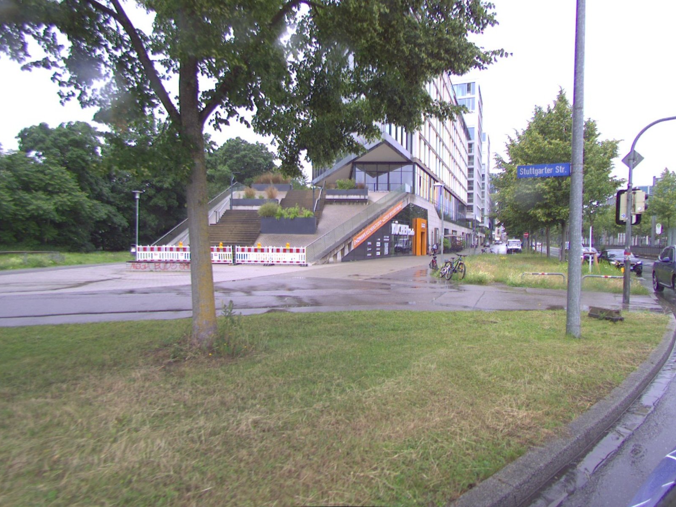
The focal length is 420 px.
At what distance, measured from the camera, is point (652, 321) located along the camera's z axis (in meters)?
8.05

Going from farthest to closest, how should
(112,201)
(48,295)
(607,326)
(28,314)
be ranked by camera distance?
(112,201) > (48,295) > (28,314) > (607,326)

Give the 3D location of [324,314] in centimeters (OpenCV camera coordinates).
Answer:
(-28, 120, 870)

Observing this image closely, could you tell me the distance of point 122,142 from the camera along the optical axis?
18.2ft

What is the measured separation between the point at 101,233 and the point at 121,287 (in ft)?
125

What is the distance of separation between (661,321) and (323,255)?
1971 centimetres

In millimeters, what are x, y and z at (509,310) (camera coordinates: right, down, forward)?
(3937, 1246, 9574)

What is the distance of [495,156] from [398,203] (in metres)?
9.51

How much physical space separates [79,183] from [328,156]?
125 feet

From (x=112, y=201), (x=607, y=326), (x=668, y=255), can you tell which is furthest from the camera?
(x=112, y=201)

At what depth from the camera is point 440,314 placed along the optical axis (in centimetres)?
898

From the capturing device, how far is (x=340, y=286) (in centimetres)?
1399

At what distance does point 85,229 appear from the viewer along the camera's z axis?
130ft

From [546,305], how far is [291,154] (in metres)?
7.42

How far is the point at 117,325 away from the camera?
24.8ft

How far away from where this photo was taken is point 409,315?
8.75 meters

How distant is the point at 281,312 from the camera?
8825 millimetres

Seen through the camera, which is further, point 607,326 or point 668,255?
point 668,255

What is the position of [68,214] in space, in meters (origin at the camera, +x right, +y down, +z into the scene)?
(-23.99, -3.36, 37.61)

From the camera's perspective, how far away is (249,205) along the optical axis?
118 feet

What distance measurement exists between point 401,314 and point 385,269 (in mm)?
13691

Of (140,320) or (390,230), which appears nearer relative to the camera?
(140,320)

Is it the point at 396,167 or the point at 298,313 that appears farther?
the point at 396,167
